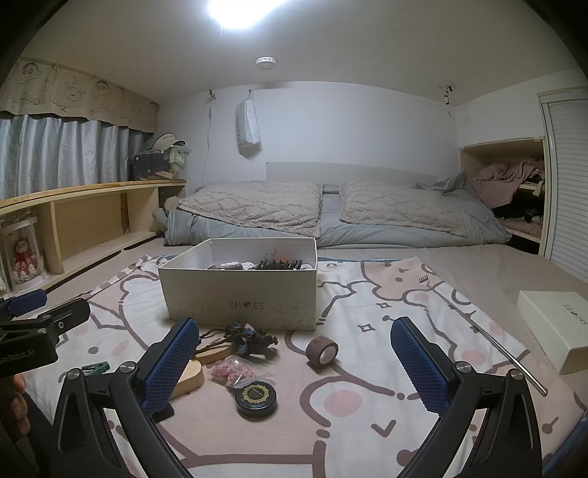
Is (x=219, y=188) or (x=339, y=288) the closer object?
(x=339, y=288)

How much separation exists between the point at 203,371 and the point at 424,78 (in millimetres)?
1613

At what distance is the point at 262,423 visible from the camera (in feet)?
0.636

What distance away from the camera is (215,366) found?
0.281 metres

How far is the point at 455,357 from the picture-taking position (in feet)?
0.857

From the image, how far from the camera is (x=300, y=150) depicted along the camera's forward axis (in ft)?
4.198

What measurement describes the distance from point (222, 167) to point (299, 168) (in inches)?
19.04

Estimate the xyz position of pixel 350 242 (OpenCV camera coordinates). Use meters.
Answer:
(0.236, -0.043, 0.974)

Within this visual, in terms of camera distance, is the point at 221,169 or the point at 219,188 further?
the point at 221,169

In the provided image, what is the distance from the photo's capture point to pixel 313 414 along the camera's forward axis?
206 millimetres

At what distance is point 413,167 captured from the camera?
1.282 metres

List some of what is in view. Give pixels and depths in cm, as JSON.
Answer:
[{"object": "black round tin", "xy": [256, 398], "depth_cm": 21.4}, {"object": "shoe box", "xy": [239, 294], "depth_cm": 37.3}, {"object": "tape roll", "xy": [322, 350], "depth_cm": 27.6}, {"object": "pink bead bag", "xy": [232, 372], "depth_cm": 25.6}, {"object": "metal rod", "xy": [484, 332], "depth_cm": 29.4}]

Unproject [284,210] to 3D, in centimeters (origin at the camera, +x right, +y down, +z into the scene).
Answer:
(-5.3, -19.2, 101.4)

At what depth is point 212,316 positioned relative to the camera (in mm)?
391

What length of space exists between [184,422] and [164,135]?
1468 mm

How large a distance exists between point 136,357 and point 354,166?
4.525ft

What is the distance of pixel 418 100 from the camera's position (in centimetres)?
113.9

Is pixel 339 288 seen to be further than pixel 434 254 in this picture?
No
